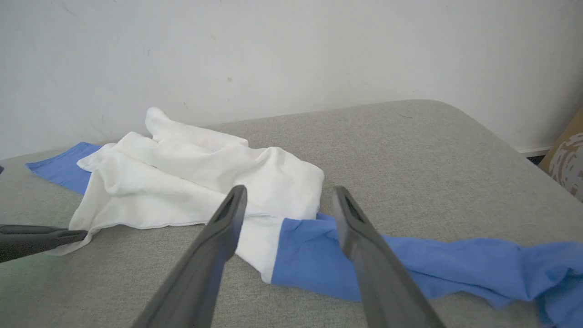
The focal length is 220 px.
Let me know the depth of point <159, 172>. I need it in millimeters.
243
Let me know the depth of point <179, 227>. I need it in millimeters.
237
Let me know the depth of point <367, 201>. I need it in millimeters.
241
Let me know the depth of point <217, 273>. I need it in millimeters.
72
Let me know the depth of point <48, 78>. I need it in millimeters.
503
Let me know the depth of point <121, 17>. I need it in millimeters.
433
